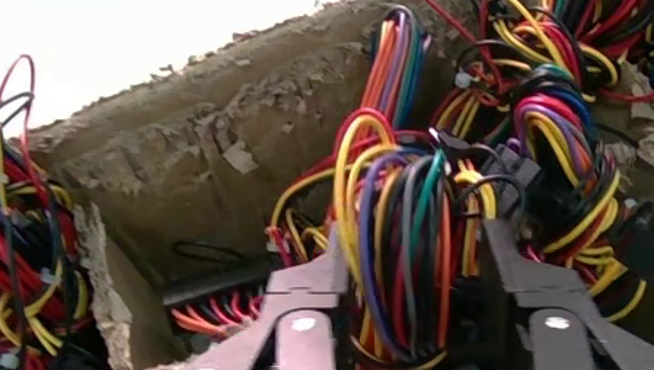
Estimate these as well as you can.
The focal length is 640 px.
Compared with pixel (x=539, y=134), is pixel (x=641, y=325) closer to the camera?
=> No
How far is it from pixel (x=491, y=112) over to pixel (x=612, y=79)? Report lengths in centimetres.
=> Approx. 4.5 centimeters
From the camera's viewpoint, is pixel (x=28, y=242) closer in than pixel (x=290, y=126)?
=> Yes
Tell me the distance from the viewpoint to pixel (x=491, y=112). Report lengths in centimetres.
=> Approx. 24.5 centimeters
Could you estimate how far pixel (x=500, y=2) is from the camera? Report lengths in centimetres.
=> Approx. 23.5 centimeters
what is distance of pixel (x=612, y=79) to the camera
Report lengths in centimetres.
=> Approx. 22.1 centimeters
Taking depth into account, what's the distance between pixel (x=290, y=126) and pixel (x=539, y=134)? Report lengths in centimetres.
=> Approx. 10.7 centimeters
